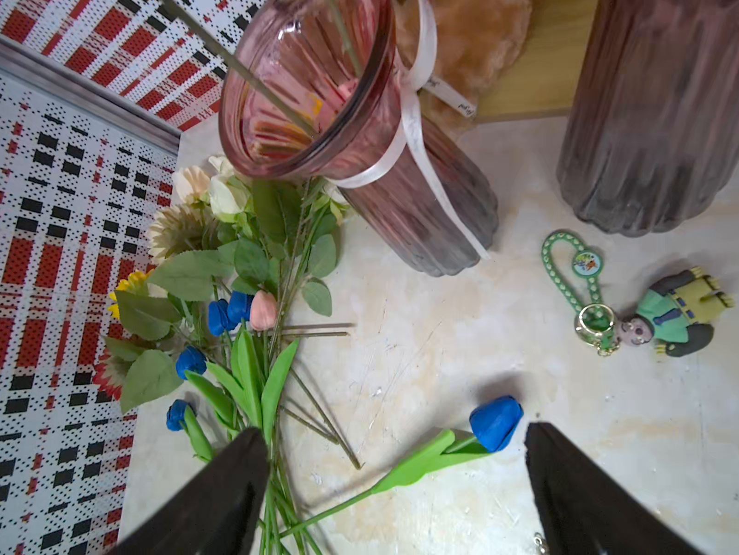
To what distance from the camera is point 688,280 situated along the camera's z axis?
19.0 centimetres

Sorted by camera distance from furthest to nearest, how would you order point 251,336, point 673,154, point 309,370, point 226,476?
point 309,370, point 251,336, point 673,154, point 226,476

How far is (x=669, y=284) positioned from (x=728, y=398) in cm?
7.6

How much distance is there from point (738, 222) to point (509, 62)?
0.20m

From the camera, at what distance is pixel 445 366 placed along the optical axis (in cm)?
29.4

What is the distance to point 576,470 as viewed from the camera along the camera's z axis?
0.07 m

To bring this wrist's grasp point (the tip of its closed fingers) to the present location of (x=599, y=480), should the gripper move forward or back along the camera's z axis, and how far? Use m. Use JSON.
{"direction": "back", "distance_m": 0.027}

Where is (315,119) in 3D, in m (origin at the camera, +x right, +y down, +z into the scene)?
(-0.031, -0.086, 0.182)

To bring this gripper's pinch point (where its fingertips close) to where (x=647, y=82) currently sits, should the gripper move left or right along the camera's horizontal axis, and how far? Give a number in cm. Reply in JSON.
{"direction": "right", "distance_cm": 11.0}

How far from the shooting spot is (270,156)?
15.6 cm

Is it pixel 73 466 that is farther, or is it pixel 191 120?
pixel 191 120

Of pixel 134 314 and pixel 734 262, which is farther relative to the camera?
pixel 134 314

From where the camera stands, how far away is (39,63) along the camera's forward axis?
0.55 m

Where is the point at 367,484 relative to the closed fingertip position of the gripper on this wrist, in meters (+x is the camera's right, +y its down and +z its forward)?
(-0.009, 0.146, 0.222)

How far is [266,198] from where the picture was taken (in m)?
0.36

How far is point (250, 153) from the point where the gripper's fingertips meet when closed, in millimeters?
134

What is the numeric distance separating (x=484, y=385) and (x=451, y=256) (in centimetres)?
11.4

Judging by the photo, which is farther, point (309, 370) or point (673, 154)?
point (309, 370)

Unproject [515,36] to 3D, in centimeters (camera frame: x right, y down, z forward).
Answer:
(11.7, -17.9, 23.6)

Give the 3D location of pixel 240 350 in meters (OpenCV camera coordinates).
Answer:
(-0.140, 0.075, 0.355)

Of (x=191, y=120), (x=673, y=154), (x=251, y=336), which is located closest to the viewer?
(x=673, y=154)

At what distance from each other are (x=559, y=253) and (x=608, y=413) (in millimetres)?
120

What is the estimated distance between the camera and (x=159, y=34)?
1.693 feet

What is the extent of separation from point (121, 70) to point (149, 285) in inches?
14.30

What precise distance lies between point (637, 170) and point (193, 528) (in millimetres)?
234

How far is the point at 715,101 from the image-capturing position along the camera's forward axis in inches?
4.63

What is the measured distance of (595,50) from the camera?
138 millimetres
